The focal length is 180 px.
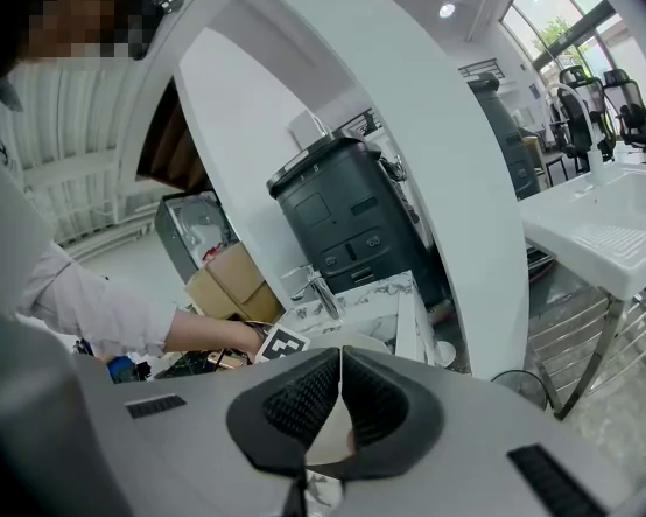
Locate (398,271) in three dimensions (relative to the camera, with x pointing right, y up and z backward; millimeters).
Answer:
(341, -59, -756)

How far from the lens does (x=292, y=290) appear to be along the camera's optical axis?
1030mm

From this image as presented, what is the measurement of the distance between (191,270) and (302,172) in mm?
1455

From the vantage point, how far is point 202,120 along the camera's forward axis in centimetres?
82.6

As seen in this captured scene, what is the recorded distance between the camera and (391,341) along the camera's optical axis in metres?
0.392

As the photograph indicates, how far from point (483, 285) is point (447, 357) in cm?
43.9

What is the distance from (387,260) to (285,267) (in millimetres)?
591

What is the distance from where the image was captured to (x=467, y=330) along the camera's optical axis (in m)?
0.403

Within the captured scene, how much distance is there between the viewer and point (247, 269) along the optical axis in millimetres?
955

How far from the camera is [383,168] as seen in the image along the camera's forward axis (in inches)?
29.02

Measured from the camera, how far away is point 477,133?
9.37 inches

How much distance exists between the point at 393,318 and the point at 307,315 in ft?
1.036

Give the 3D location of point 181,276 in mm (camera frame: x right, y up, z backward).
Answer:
(-1542, -187, -1663)

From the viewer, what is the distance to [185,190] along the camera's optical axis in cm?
208.5

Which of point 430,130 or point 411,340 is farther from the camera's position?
point 430,130

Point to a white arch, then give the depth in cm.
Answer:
[429,135], 28.5 cm

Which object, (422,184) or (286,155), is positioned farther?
(286,155)

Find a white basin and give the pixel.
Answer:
(618, 222)

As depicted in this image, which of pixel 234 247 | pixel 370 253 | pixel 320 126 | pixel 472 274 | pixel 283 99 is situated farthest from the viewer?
pixel 283 99
